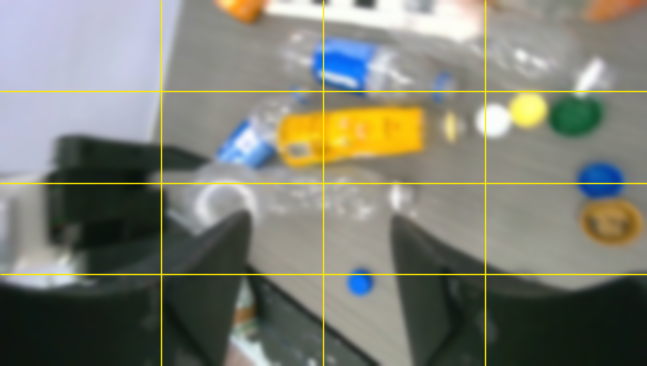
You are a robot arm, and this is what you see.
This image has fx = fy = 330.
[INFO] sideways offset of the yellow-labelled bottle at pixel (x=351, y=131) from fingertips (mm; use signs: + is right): 31
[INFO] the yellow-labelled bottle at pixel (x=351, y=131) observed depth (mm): 360
